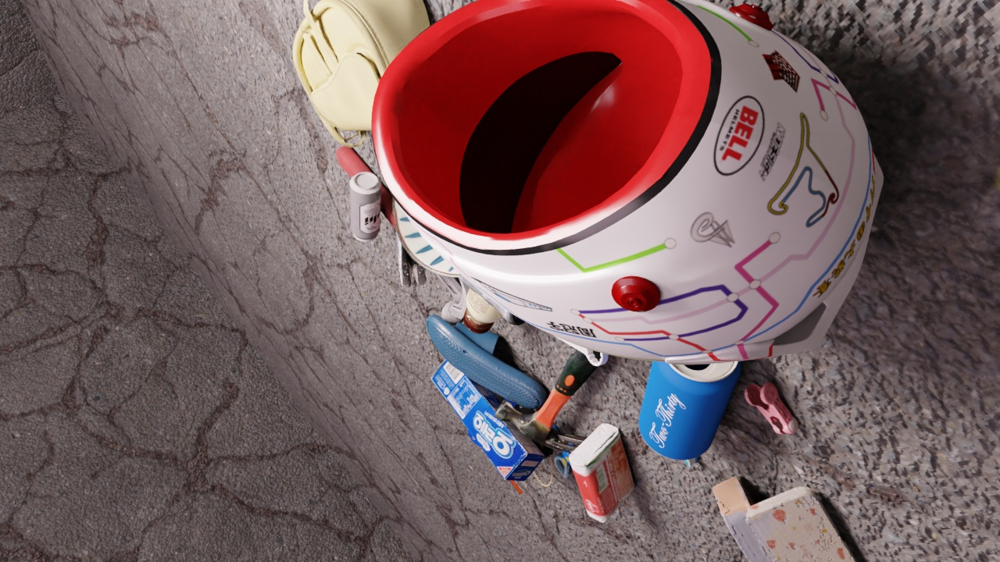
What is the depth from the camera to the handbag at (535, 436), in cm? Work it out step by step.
Edge pixels: (511, 417), (549, 455)
True size across the view ≈ 8.8 cm
Size in the image = √((549 − 511)² + (455 − 417)²) = 54 px
Focal length ≈ 720 px
Depth = focal length × true size / size in the image = 720 × 8.8 / 54 = 117.3 cm
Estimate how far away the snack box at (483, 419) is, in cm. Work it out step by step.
Edge pixels: (441, 363), (529, 476)
True size across the view ≈ 22.3 cm
Size in the image = √((529 − 441)² + (476 − 363)²) = 143 px
Depth = focal length × true size / size in the image = 720 × 22.3 / 143 = 112.3 cm
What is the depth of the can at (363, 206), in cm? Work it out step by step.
Edge pixels: (365, 171), (365, 241)
True size across the view ≈ 10.2 cm
Size in the image = 241 − 171 = 70 px
Depth = focal length × true size / size in the image = 720 × 10.2 / 70 = 104.9 cm
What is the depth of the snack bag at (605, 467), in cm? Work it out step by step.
Edge pixels: (589, 434), (611, 513)
True size across the view ≈ 11.0 cm
Size in the image = √((611 − 589)² + (513 − 434)²) = 82 px
Depth = focal length × true size / size in the image = 720 × 11.0 / 82 = 96.6 cm
